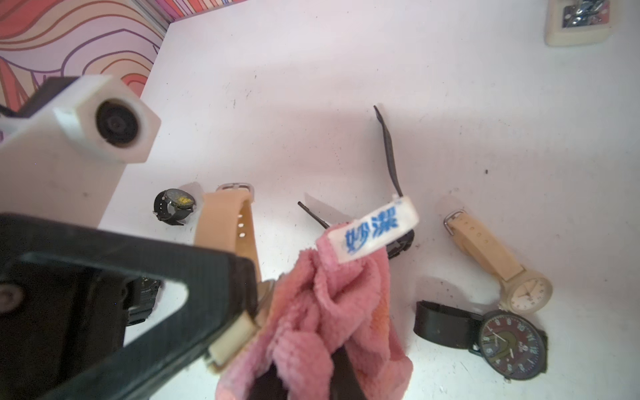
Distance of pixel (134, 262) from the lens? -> roughly 63 mm
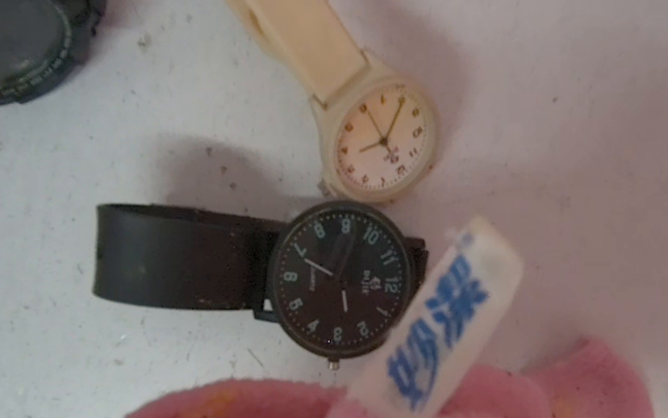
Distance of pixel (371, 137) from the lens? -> roughly 138 mm
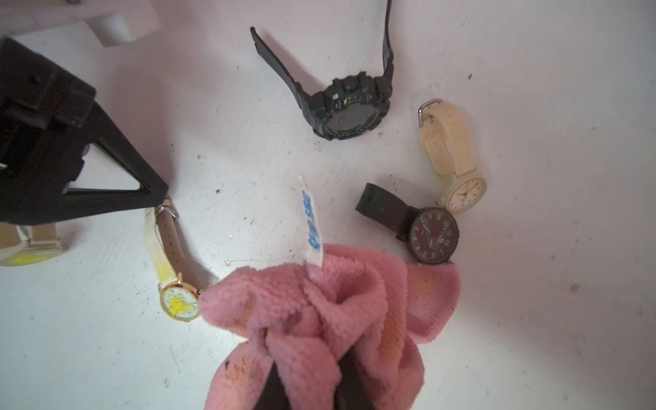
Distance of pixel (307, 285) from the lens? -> roughly 76 mm
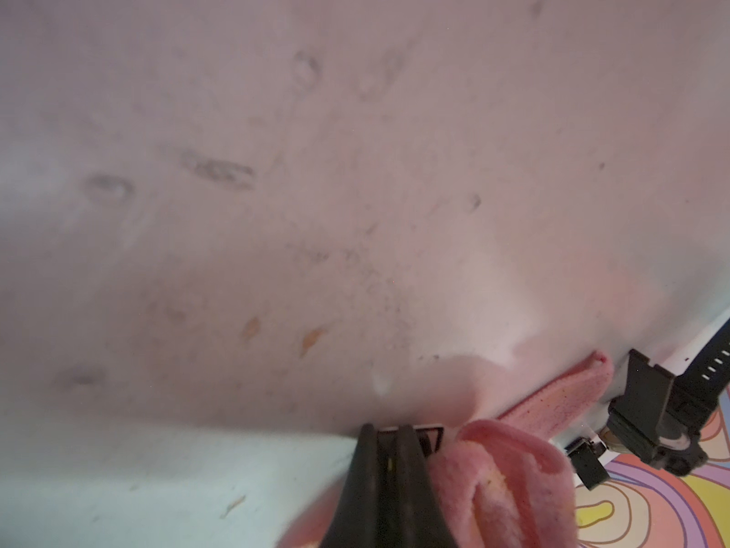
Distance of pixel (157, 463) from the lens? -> roughly 68 mm
